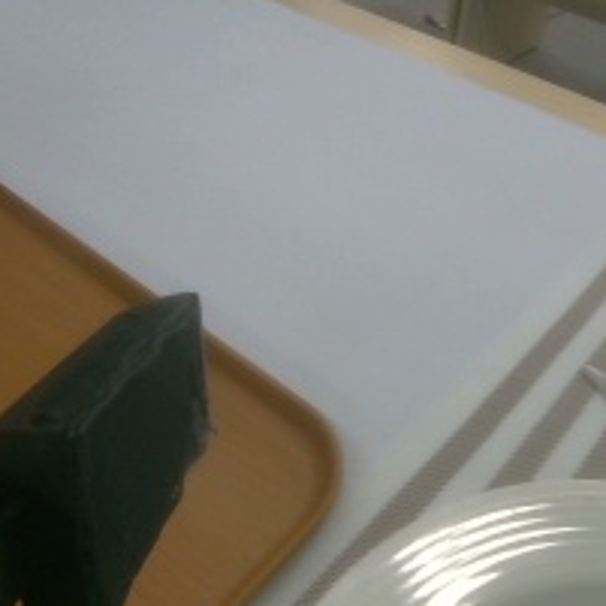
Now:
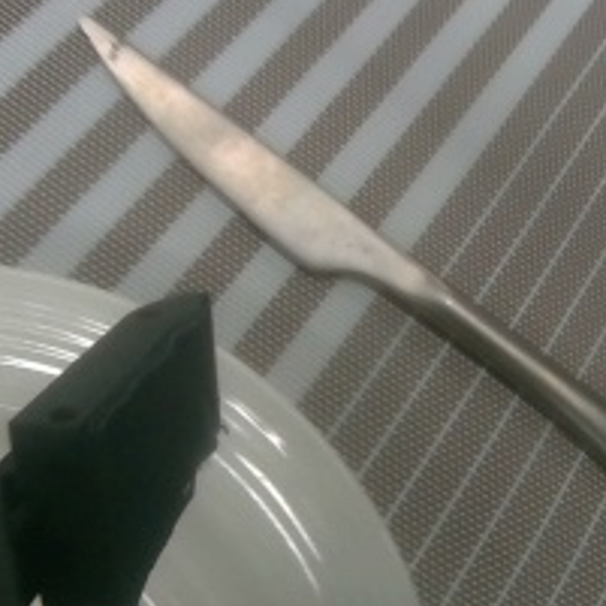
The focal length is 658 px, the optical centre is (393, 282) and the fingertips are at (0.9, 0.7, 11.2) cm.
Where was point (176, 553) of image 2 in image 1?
out of view
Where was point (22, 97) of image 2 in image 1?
[559, 412]
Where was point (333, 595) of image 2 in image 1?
out of view
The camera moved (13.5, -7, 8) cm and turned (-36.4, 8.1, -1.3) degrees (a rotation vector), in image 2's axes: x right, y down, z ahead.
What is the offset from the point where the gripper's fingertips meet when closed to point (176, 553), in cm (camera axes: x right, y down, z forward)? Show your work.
In image 1: out of view, so can't triangulate
Estimated depth ≈ 15.1 cm
Right of the camera = (x - centre x) · depth / focal length = (176 - 393) · 15.1 / 658 = -5.0 cm
Down from the camera = (y - centre y) · depth / focal length = (553 - 282) · 15.1 / 658 = 6.2 cm
From the fingertips = (right, down, depth) - fingertips = (-5.0, 6.2, 15.1) - (0.9, 0.7, 11.2) = (-5.9, 5.5, 3.9) cm
Would the fingertips close on that exact spot? no
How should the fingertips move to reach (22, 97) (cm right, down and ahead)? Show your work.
In image 1: (559, 412)
Lens distortion: small
Without the rotation = (559, 412) rotated by (36.4, -8.1, 1.3) degrees = (471, -23)
Disparity in x = 471 - 22 = 449 px
Pixels from centre = 471 - 393 = 78 px
Depth = (focal length · move right - pixels from centre · move ahead) / disparity = (658 · 13.5 - 78 · 8) / 449 = (8883 - 624) / 449 = 8259 / 449 = 18.4 cm
Right of the camera = (x - centre x) · depth / focal length = (22 - 393) · 18.4 / 658 = -10.4 cm
Down from the camera = (y - centre y) · depth / focal length = (97 - 282) · 18.4 / 658 = -5.2 cm
From the fingertips = (right, down, depth) - fingertips = (-10.4, -5.2, 18.4) - (0.9, 0.7, 11.2) = (-11.3, -5.9, 7.2) cm
Would the fingertips close on that exact spot? no
